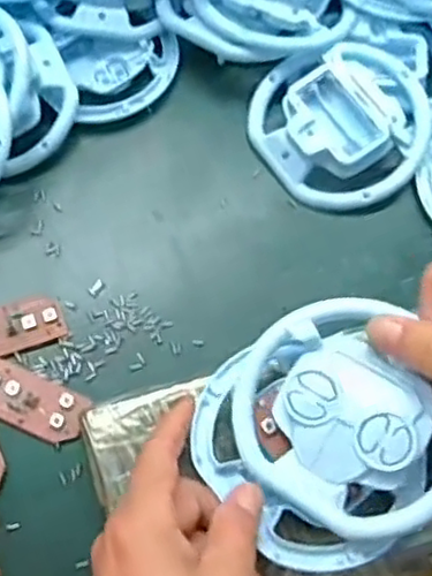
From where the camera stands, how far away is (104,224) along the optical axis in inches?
17.38

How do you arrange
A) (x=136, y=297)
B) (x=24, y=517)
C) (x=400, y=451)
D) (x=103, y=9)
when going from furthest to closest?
(x=103, y=9)
(x=136, y=297)
(x=24, y=517)
(x=400, y=451)

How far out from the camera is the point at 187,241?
439mm

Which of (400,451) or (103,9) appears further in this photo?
(103,9)

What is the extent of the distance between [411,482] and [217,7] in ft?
0.991

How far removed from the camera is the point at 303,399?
13.76 inches

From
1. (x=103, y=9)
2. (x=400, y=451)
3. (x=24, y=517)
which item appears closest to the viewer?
(x=400, y=451)

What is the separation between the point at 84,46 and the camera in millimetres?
483

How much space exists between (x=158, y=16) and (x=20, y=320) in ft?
0.706

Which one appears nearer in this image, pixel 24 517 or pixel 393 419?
pixel 393 419

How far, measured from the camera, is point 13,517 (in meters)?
0.373

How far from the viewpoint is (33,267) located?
42.6 centimetres

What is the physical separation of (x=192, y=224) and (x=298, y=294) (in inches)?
2.90

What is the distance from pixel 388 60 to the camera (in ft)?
1.525

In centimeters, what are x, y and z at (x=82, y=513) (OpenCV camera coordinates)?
(-6.8, 11.5, 37.8)

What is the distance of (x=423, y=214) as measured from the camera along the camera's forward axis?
45.7 centimetres

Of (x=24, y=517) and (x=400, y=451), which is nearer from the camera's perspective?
(x=400, y=451)

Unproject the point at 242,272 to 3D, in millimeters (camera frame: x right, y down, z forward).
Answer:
(14, -9, 432)

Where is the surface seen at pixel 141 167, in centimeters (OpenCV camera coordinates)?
(-4.7, -7.5, 45.9)

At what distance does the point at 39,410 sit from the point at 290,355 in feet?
0.443

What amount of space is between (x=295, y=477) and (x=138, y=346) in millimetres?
115

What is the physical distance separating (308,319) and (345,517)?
0.293ft

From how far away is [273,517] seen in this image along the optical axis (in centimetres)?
34.7
